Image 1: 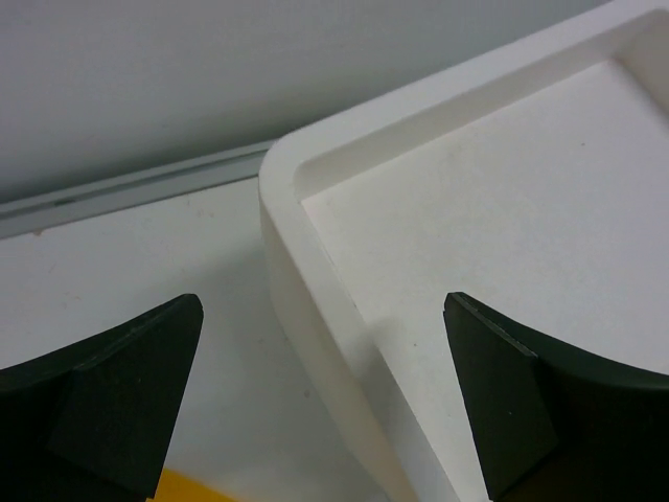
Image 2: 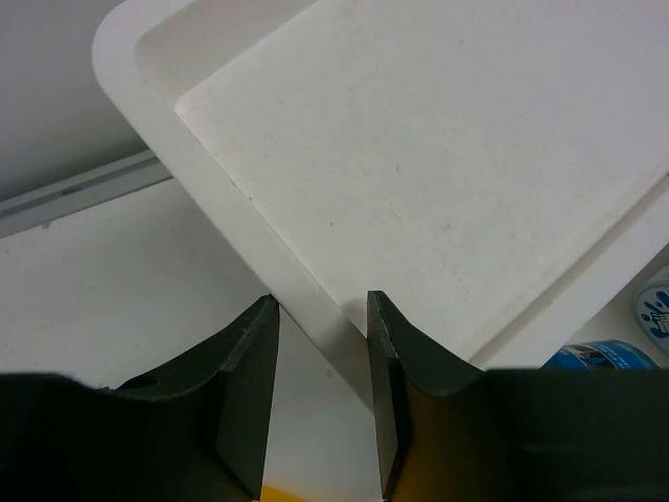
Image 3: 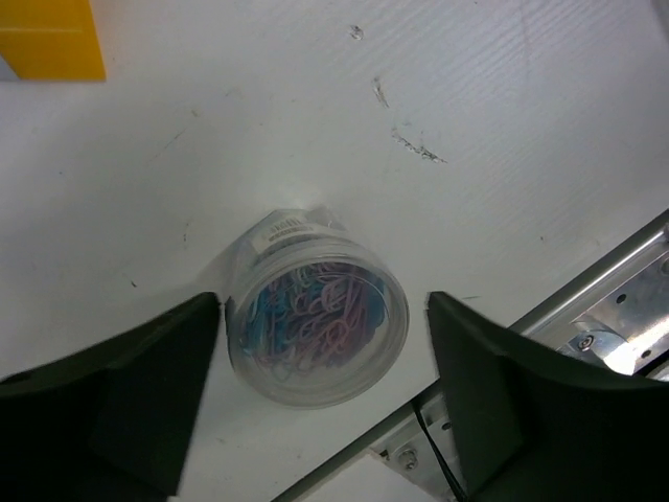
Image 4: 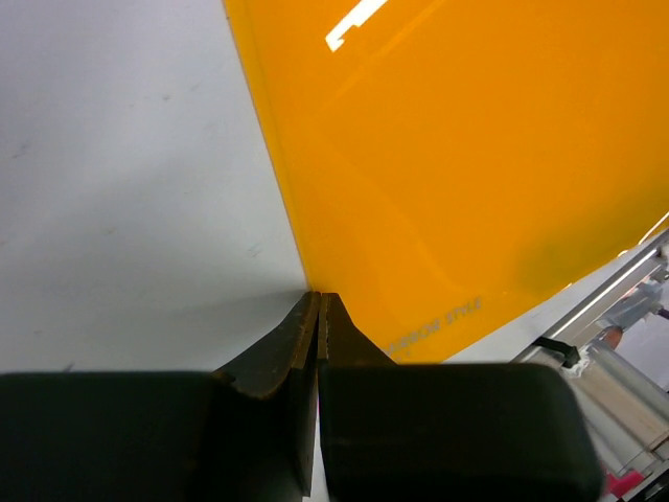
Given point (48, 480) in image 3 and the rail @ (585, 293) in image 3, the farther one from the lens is the rail @ (585, 293) in image 3.
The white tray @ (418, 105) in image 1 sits 18.1 cm from the camera.
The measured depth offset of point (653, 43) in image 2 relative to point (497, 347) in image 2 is 3.0 cm.
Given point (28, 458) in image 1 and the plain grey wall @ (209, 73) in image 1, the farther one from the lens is the plain grey wall @ (209, 73) in image 1.
